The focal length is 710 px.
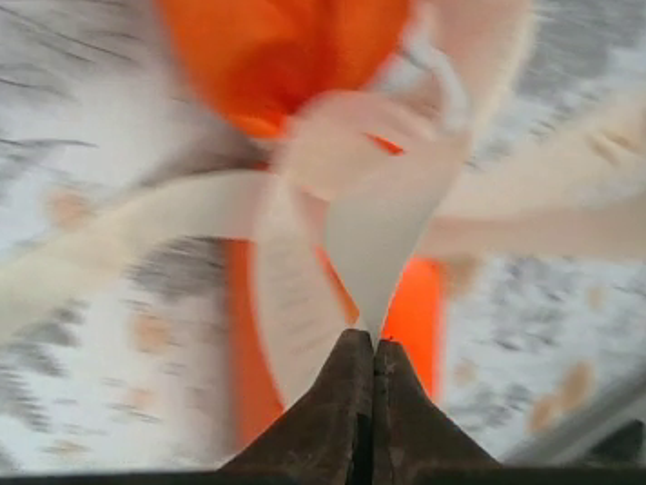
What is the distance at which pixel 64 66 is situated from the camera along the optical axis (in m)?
0.238

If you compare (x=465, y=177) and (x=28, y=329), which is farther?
(x=28, y=329)

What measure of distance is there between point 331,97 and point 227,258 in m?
0.085

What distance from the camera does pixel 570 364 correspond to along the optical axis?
0.492 m

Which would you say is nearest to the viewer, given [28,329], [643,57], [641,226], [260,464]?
[260,464]

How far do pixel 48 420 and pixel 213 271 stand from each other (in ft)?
0.268

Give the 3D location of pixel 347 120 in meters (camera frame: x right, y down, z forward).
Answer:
(0.009, -0.042, 0.245)

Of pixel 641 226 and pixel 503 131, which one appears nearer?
pixel 641 226

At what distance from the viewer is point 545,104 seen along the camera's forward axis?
0.406 meters

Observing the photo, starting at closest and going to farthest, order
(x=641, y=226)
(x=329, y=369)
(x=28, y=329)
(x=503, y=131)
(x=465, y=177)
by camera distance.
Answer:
(x=329, y=369) → (x=641, y=226) → (x=465, y=177) → (x=28, y=329) → (x=503, y=131)

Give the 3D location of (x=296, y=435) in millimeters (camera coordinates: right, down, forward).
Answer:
(-3, 25, 91)

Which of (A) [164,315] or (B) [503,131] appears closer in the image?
(A) [164,315]

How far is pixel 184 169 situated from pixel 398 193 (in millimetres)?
103

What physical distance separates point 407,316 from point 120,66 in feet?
0.472

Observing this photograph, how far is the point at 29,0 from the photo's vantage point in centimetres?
22.8

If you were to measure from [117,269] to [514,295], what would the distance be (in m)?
0.254

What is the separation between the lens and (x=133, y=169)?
260 mm

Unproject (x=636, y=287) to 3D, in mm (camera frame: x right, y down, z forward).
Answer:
(241, 35, 530)

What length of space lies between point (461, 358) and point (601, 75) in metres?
0.198

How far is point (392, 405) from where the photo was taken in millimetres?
100

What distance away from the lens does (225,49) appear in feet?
0.753

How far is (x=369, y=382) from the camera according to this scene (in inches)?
4.45

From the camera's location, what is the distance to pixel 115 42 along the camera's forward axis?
247 mm
